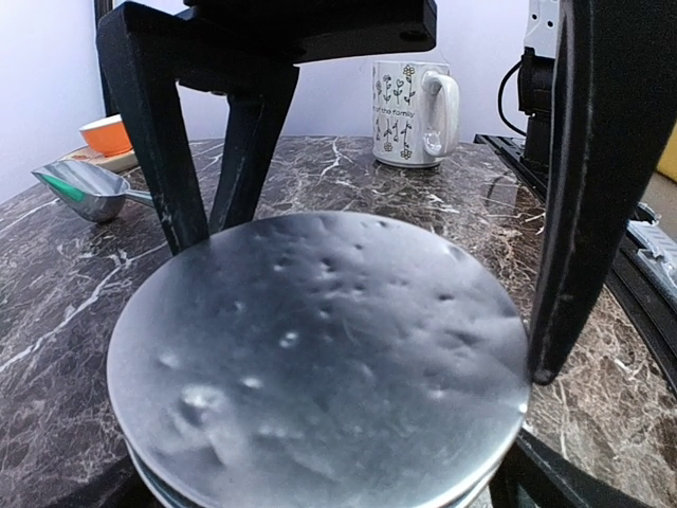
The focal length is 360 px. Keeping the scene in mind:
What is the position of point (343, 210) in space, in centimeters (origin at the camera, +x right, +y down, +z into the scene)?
(1.0, -3.7, 29.7)

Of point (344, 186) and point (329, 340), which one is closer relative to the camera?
point (329, 340)

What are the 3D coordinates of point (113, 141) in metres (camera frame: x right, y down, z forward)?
(-0.334, -0.175, 0.473)

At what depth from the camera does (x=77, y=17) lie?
1.593ft

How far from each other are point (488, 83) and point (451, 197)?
364 mm

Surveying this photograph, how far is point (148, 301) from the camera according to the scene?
68 mm

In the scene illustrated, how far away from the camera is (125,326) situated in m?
0.06

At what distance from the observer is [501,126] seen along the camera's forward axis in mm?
573

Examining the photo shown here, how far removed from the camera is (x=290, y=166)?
0.41 metres

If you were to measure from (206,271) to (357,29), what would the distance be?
0.239 feet

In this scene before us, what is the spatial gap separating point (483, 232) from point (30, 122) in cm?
69.3

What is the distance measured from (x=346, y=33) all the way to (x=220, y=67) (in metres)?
0.04

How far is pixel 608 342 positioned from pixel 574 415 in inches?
2.35

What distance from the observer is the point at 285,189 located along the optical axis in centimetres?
34.1

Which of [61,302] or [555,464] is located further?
[61,302]

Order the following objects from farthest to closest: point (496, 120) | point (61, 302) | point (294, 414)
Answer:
1. point (496, 120)
2. point (61, 302)
3. point (294, 414)

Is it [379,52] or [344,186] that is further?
[344,186]

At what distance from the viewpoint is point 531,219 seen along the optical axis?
0.28 meters

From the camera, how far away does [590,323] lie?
16.3cm

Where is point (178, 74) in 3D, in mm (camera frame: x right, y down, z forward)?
(-40, -47, 81)

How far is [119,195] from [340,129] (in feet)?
1.35

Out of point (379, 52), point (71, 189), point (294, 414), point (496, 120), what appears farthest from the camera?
point (496, 120)

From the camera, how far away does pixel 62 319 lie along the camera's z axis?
17.6 cm
